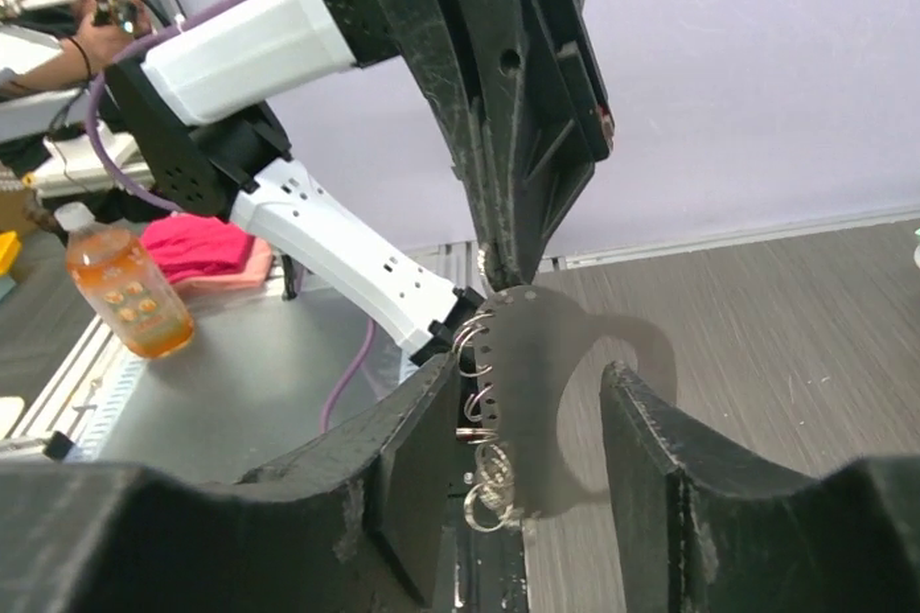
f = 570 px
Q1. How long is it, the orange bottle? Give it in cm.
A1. Around 20.4 centimetres

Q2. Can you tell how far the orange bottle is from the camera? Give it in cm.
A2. Around 65.0 centimetres

